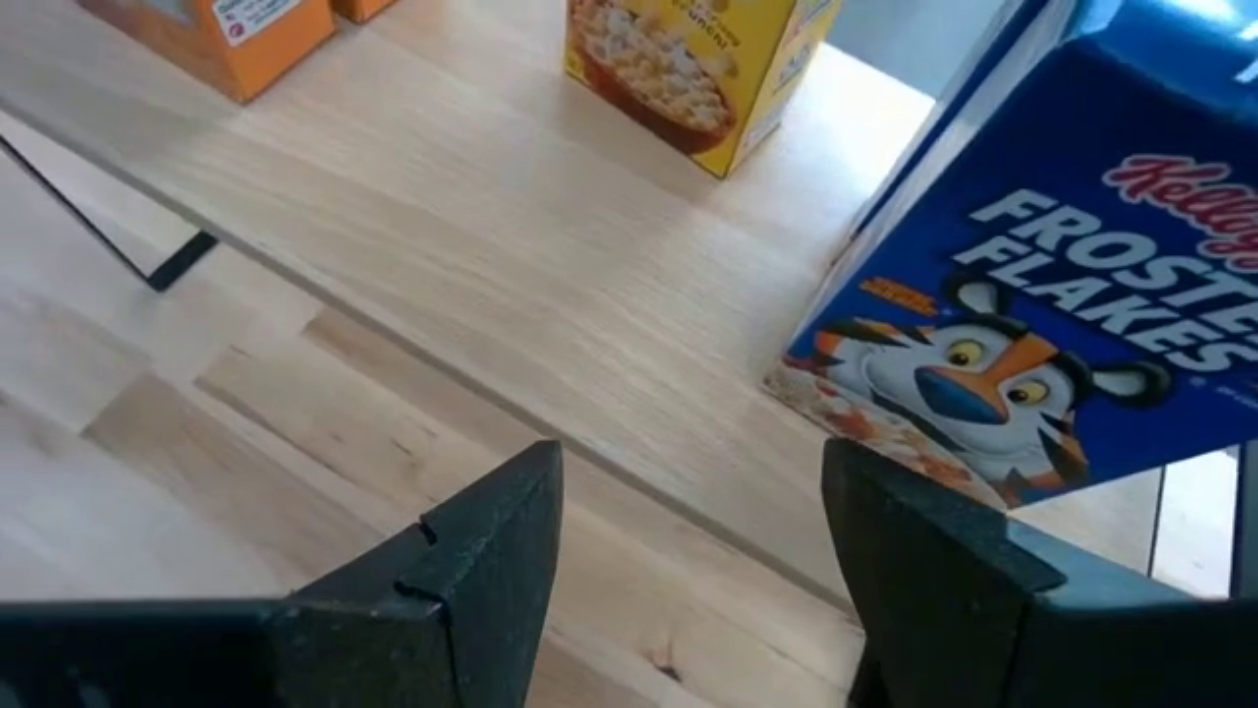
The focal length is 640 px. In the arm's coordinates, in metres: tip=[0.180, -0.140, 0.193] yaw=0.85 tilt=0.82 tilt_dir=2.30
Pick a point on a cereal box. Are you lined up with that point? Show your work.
Cereal box: at (696, 61)
Where the gripper would land if it went straight down: (607, 589)
Gap right in the image ≈ 0.009 m
Gap up in the image ≈ 0.128 m
Image right, in the arm's axes = (cos(yaw), sin(yaw)) = (cos(0.85), sin(0.85)) = (0.660, 0.751)
Image up, in the arm's axes = (-sin(yaw), cos(yaw)) = (-0.751, 0.660)
Move = gap right · image right + gap up · image up = 0.009 · (0.660, 0.751) + 0.128 · (-0.751, 0.660) = (-0.090, 0.091) m
Goal = tip + move = (0.180, -0.140) + (-0.090, 0.091) = (0.090, -0.049) m
Length of the move = √((-0.090)² + 0.091²) = 0.128 m
Lined up (within 0.02 m)? 0.128 ≥ 0.02, so no
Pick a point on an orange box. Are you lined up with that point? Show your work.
Orange box: at (238, 40)
Where the gripper would land if it went straight down: (607, 589)
Gap right in the image ≈ -0.124 m
Gap up in the image ≈ 0.131 m
Image right, in the arm's axes = (cos(yaw), sin(yaw)) = (cos(0.85), sin(0.85)) = (0.660, 0.751)
Image up, in the arm's axes = (-sin(yaw), cos(yaw)) = (-0.751, 0.660)
Move = gap right · image right + gap up · image up = -0.124 · (0.660, 0.751) + 0.131 · (-0.751, 0.660) = (-0.180, -0.007) m
Goal = tip + move = (0.180, -0.140) + (-0.180, -0.007) = (0.000, -0.147) m
Length of the move = √((-0.180)² + (-0.007)²) = 0.180 m
Lined up (within 0.02 m)? 0.180 ≥ 0.02, so no
